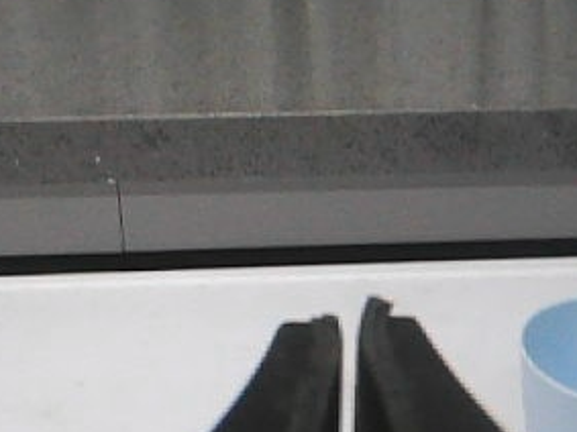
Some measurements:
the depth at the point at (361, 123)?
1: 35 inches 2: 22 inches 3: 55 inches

2

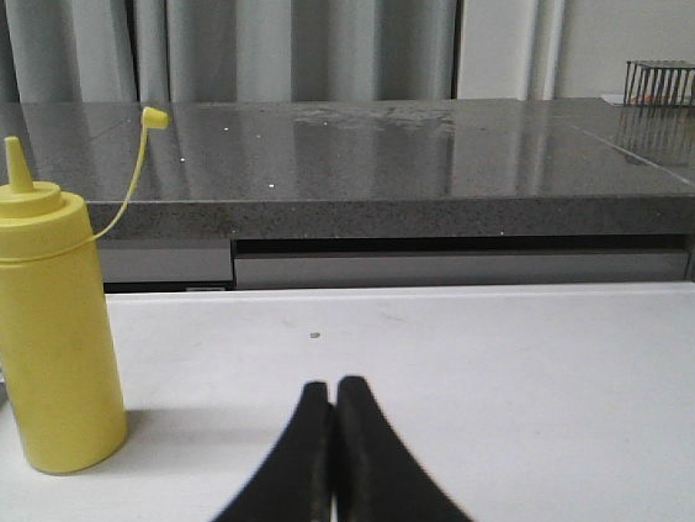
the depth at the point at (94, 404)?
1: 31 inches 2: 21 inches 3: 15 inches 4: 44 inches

3

